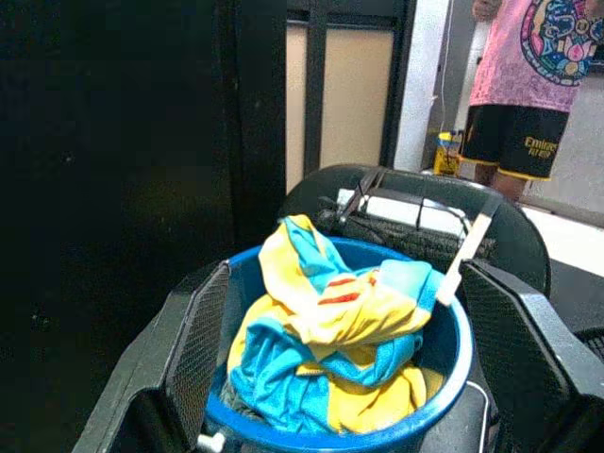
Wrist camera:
dist the spot at pixel x=308, y=256 to the clothes at pixel x=329, y=348: 12cm
est. distance the spot at pixel x=324, y=89 to the spot at pixel x=345, y=72: 9cm
the clothes at pixel x=329, y=348 camera distance: 43cm
depth of the spot at pixel x=50, y=14: 35cm
